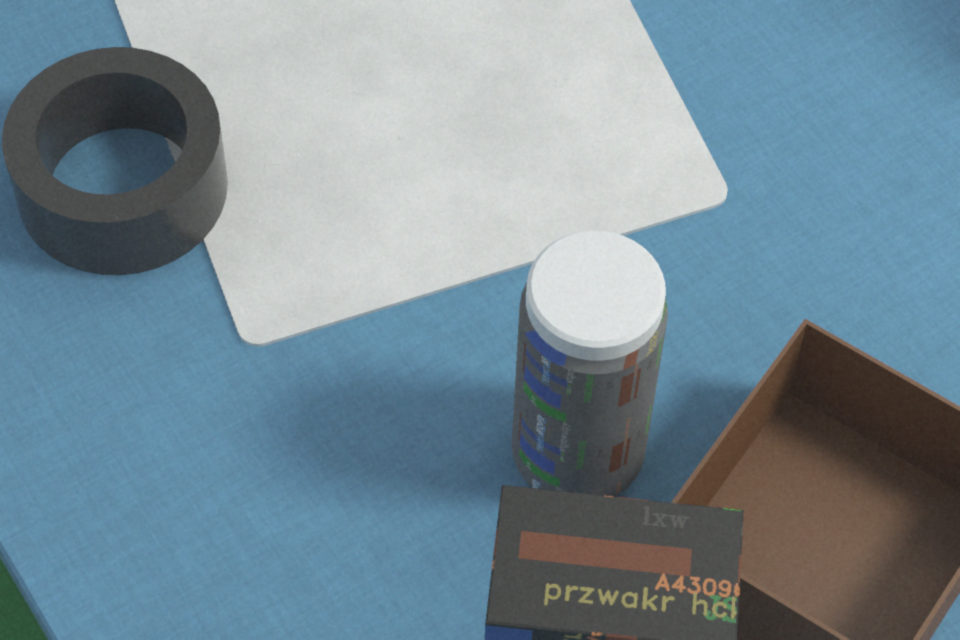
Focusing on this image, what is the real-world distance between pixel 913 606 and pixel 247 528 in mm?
316

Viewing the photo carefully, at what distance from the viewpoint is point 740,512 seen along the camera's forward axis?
0.876 metres

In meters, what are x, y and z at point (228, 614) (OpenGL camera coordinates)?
(-0.117, -0.137, -1.047)

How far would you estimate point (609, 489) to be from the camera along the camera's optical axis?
1065 mm

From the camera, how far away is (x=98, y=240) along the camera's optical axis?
1114 mm

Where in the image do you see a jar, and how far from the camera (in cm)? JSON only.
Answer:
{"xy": [587, 363], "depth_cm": 96.6}

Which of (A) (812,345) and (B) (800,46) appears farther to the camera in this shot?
(B) (800,46)

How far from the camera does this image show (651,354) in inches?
38.41

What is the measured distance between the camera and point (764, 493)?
1081mm

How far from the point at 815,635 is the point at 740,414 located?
0.109 meters

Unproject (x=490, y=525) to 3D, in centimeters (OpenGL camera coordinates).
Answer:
(0.5, -9.8, -107.3)

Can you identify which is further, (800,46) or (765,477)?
(800,46)

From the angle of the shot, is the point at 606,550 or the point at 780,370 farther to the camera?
the point at 780,370

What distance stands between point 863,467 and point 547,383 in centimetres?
19.2

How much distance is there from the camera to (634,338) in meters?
0.956

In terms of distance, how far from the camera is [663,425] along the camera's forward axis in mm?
1103

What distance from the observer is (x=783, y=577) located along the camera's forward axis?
105.8cm

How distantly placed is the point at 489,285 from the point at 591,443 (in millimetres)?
151
